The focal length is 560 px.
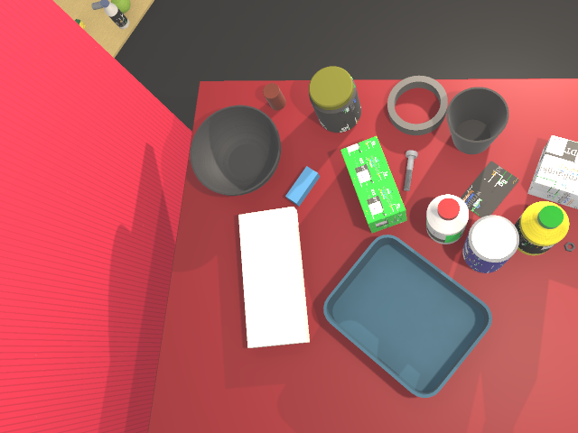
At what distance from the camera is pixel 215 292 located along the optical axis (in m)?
0.963

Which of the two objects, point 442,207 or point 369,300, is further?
point 369,300

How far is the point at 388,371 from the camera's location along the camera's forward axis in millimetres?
809

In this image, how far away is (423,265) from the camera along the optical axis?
0.887 metres

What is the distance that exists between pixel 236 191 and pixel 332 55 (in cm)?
109.9

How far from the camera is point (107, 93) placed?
40.11 inches

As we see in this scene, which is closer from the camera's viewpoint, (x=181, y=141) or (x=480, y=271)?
(x=480, y=271)

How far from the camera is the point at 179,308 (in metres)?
0.971

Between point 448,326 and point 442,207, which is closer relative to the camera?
point 442,207

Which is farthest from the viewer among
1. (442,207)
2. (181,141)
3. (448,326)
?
(181,141)

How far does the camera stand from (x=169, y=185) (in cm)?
127.7

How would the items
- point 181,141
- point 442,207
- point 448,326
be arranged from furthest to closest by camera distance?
point 181,141 → point 448,326 → point 442,207

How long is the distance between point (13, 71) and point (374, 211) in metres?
0.560

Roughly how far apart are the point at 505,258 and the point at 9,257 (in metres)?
0.693

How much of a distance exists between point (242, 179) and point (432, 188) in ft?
1.073

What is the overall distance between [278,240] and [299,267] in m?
0.058

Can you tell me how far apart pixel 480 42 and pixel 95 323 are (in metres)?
1.458

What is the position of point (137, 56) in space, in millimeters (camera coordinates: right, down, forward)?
(-566, -600, 2093)

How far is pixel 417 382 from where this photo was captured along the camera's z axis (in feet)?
2.800

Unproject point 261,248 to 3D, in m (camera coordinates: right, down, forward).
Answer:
(-0.046, 0.053, 0.930)

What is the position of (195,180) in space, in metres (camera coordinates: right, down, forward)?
(-0.170, -0.065, 1.020)

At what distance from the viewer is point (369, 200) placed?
86.1 cm

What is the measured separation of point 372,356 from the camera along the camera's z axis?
2.684 feet
